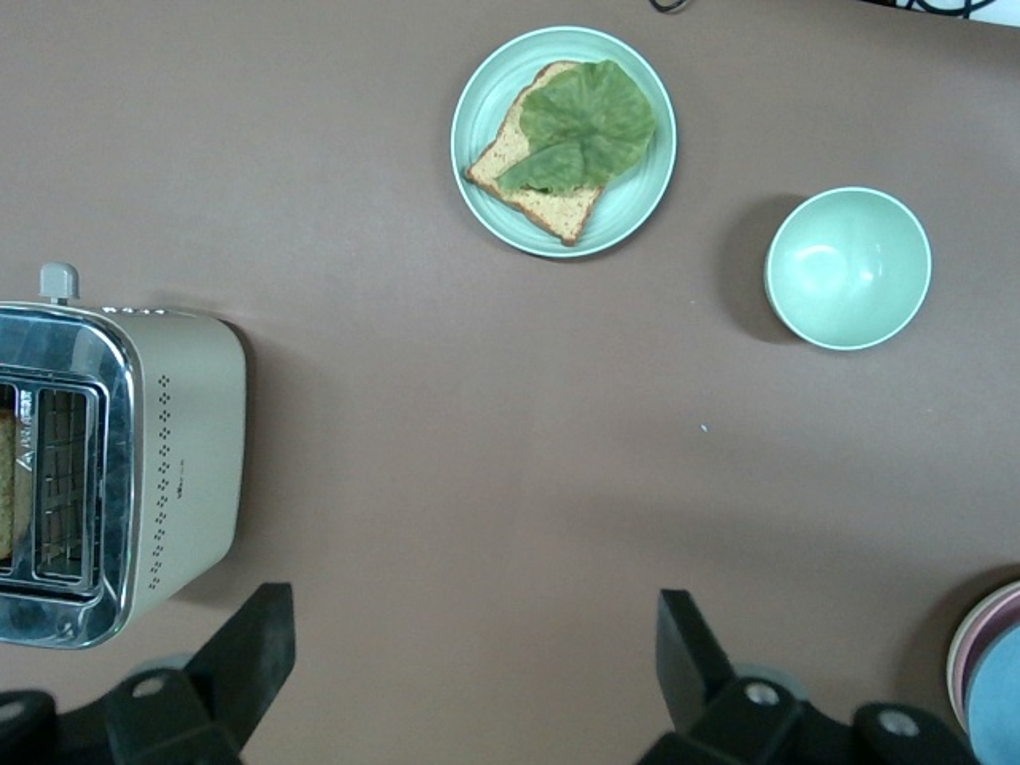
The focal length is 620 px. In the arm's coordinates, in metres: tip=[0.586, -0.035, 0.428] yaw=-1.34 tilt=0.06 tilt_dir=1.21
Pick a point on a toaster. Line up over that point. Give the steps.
Toaster: pixel (121, 399)
Where the gripper would land: (526, 428)
Offset right in the image ≈ -0.277 m
Offset up in the image ≈ 0.046 m
Image right, in the arm's axes = (cos(yaw), sin(yaw)) = (cos(-1.34), sin(-1.34)) = (0.229, -0.973)
Image up, in the arm's axes = (-sin(yaw), cos(yaw)) = (0.973, 0.229)
Move = offset right × image right + offset up × image up = -0.277 × (0.229, -0.973) + 0.046 × (0.973, 0.229) = (-0.019, 0.280) m
New position = tip + move = (0.586, -0.035) + (-0.019, 0.280) = (0.567, 0.245) m
Distance to move = √((-0.019)² + 0.280²) = 0.281 m
Lined up already (within 0.02 m)? 0.281 ≥ 0.02, so no
